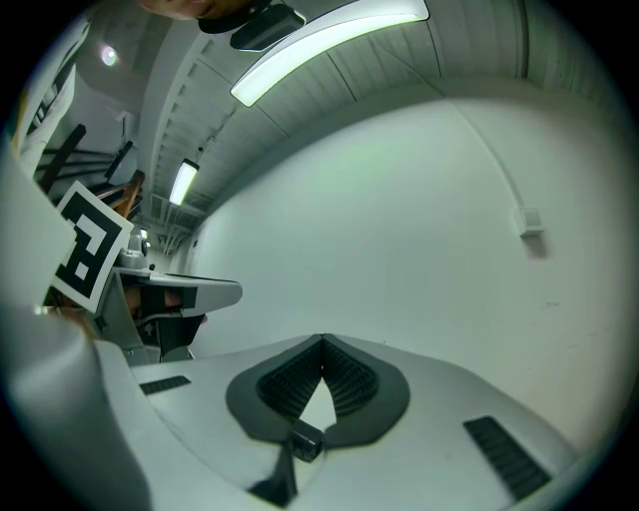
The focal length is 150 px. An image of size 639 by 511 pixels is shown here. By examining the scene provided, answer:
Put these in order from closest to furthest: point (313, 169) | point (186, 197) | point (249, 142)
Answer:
point (313, 169) → point (249, 142) → point (186, 197)

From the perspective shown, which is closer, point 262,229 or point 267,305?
point 267,305

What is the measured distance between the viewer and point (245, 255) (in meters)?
1.045

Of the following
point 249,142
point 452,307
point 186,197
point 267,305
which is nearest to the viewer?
point 452,307

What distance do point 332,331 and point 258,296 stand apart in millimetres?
516

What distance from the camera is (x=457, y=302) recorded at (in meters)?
0.342

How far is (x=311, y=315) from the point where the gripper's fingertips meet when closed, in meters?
0.542

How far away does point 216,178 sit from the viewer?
176.1 centimetres

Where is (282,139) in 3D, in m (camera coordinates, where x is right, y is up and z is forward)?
(-0.397, 1.195, 1.279)

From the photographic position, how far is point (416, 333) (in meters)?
0.385

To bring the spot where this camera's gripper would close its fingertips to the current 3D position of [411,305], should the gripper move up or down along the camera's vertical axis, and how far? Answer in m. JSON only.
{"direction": "down", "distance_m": 0.100}

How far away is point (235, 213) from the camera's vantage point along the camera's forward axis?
140.8 cm

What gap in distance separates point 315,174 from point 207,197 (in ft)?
7.733

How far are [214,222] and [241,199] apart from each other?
2.530 ft

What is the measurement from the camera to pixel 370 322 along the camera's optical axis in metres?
0.473

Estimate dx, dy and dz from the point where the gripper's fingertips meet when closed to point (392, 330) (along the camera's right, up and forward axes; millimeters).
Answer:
(235, -183, 321)

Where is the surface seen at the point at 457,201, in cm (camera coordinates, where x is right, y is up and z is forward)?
(47.2, 19.3, 40.0)

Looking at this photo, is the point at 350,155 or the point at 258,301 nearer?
the point at 350,155

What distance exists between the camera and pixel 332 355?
92 millimetres

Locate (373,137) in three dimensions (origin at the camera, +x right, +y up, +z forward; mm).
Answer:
(288, 657, 676)

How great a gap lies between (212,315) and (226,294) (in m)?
1.492

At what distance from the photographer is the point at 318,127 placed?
3.333 feet

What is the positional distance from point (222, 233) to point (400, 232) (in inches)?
67.33

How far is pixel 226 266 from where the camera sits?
1199mm

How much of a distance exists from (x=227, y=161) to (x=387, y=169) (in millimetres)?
1895

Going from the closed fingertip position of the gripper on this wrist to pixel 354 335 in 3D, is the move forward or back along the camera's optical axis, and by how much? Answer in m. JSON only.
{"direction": "forward", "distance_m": 0.383}

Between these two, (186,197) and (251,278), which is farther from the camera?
(186,197)
